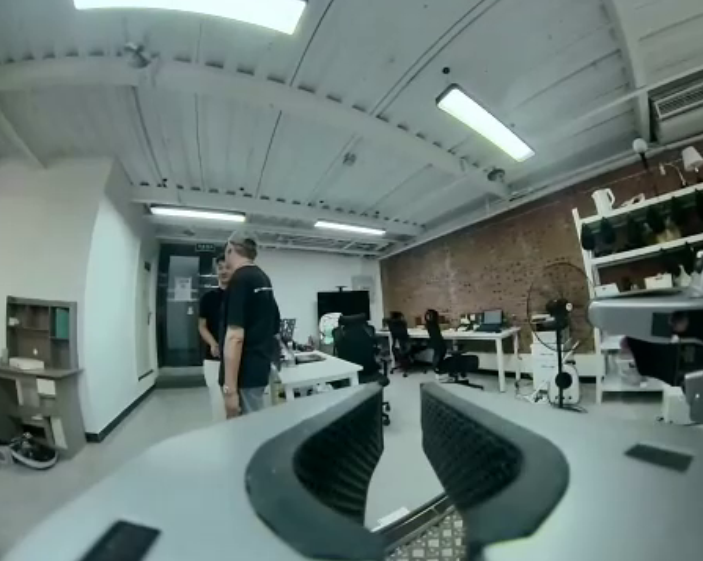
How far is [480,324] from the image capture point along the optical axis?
10.172 feet

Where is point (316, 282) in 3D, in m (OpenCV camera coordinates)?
(-0.722, 0.035, 5.003)

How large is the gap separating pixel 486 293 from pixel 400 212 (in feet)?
6.522

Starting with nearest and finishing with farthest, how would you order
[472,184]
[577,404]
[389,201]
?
1. [577,404]
2. [472,184]
3. [389,201]

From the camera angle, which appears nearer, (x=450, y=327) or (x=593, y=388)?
(x=593, y=388)

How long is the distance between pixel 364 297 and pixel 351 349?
104.53 inches

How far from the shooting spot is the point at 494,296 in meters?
3.156

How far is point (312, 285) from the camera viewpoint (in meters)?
4.957

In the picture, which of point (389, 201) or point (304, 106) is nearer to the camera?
point (304, 106)

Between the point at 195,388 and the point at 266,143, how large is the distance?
3899 mm

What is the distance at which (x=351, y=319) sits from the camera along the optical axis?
2.905 meters

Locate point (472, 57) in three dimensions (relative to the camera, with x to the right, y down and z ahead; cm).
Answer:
(79.2, -160.9, 114.0)

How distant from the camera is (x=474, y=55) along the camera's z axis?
3.684ft

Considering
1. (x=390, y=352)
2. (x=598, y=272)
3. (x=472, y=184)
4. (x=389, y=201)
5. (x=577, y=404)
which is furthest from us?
(x=390, y=352)

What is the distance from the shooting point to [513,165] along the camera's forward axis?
93.75 inches

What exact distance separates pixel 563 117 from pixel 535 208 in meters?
1.361

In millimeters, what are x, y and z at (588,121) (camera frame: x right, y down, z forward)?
(2330, -1628, 1359)

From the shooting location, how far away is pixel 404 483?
4.199ft

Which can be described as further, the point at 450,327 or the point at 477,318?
the point at 450,327

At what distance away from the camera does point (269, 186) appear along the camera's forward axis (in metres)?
3.032

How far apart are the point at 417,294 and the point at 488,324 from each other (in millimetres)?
1848

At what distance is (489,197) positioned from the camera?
3.153 metres

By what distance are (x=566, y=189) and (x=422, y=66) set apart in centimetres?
244.6
